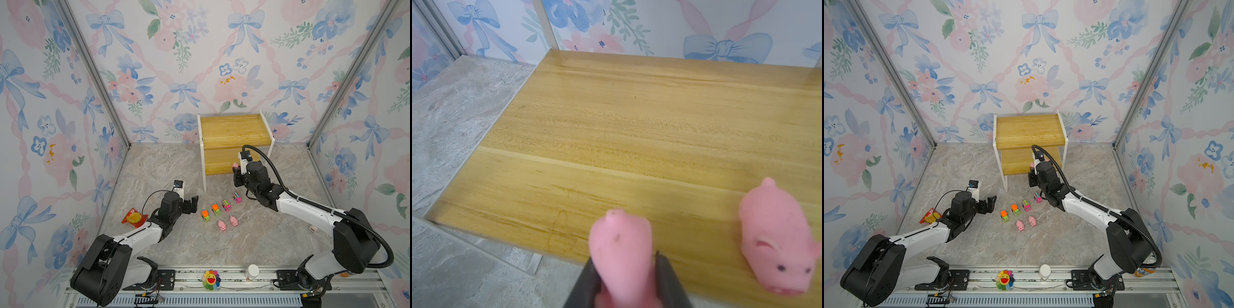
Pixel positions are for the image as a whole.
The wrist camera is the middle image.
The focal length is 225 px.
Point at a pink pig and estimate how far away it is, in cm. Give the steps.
Position in the image: (620, 244)
Opposite edges: (600, 278), (654, 272)
Size in pixels = √((654 - 600)² + (278 - 272)²) = 54 px
Real size ≈ 2.0 cm
Distance from the camera = focal length · real size / size in pixels = 225 · 2.0 / 54 = 8.3 cm
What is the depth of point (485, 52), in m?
0.61
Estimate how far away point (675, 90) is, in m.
0.21
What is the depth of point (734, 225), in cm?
13.4
